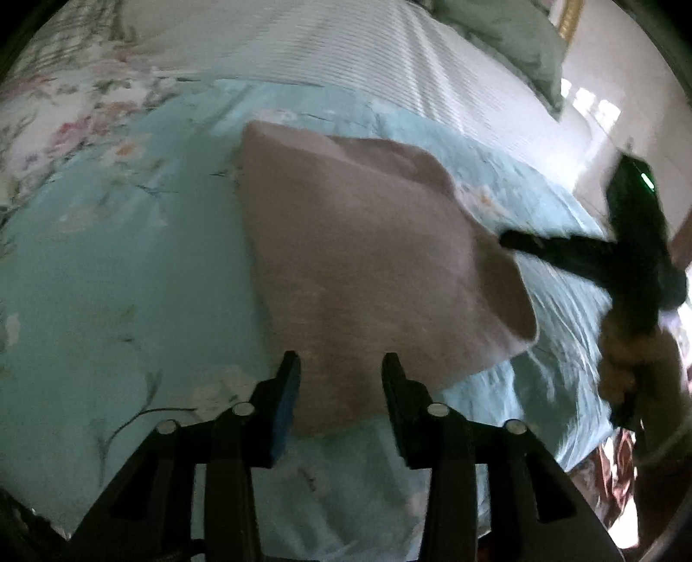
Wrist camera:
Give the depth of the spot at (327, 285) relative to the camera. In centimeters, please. about 16.7 centimeters
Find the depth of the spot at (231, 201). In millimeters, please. about 243 millimeters
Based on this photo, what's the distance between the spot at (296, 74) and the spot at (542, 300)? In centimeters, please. about 59.9 centimeters
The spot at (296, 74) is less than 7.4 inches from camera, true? no
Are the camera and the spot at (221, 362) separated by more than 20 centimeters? no
